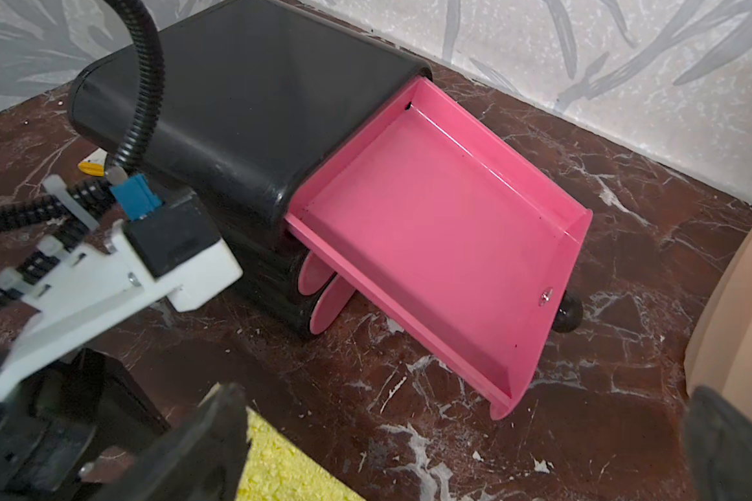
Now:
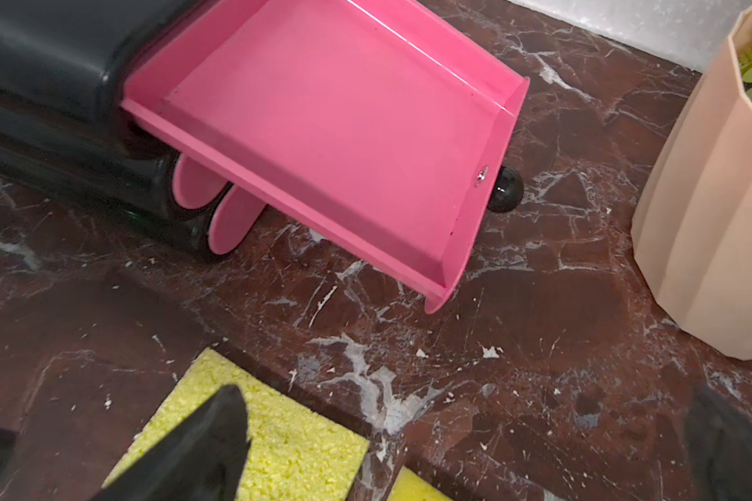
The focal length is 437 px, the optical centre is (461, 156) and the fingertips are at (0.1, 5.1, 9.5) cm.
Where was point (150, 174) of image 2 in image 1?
[286, 266]
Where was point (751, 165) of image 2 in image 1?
out of view
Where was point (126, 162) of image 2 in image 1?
[269, 254]
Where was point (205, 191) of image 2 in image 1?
[317, 281]
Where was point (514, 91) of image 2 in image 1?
[578, 219]
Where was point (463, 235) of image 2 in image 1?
[527, 349]
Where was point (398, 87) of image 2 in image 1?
[480, 209]
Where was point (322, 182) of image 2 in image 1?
[416, 289]
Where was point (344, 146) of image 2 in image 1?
[434, 259]
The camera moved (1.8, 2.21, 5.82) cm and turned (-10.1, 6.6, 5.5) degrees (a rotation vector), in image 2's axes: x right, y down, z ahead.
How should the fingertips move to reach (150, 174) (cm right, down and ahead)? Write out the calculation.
Same point in image 1: (286, 266)
Lens distortion: small
With the camera's turn undone = (286, 266) rotated by (10.1, -6.6, -5.5) degrees = (240, 209)
Shift in x = 240 - 150 = 90 px
Pixels from centre = 240 - 461 = -221 px
Depth = (focal length * move right - pixels from centre * move ahead) / shift = (437 * 1.8 - (-221) * 5.82) / 90 = (786.6 - (-1286.22)) / 90 = 2072.82 / 90 = 23.0 cm
Right of the camera = (x - centre x) * depth / focal length = (150 - 461) * 23.0 / 437 = -16.4 cm
Down from the camera = (y - centre y) * depth / focal length = (174 - 156) * 23.0 / 437 = 0.9 cm
From the fingertips = (right, down, depth) - fingertips = (-16.4, 0.9, 23.0) - (0.1, 5.1, 9.5) = (-16.5, -4.2, 13.5) cm
Is that point where the fingertips would close? no
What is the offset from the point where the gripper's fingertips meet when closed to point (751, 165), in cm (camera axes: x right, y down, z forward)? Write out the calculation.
Same point in image 1: out of view, so can't triangulate
Estimated depth ≈ 22.7 cm
Right of the camera = (x - centre x) * depth / focal length = (751 - 461) * 22.7 / 437 = 15.1 cm
Down from the camera = (y - centre y) * depth / focal length = (165 - 156) * 22.7 / 437 = 0.5 cm
From the fingertips = (right, down, depth) - fingertips = (15.1, 0.5, 22.7) - (0.1, 5.1, 9.5) = (15.0, -4.6, 13.2) cm
Is that point where the fingertips would close? no
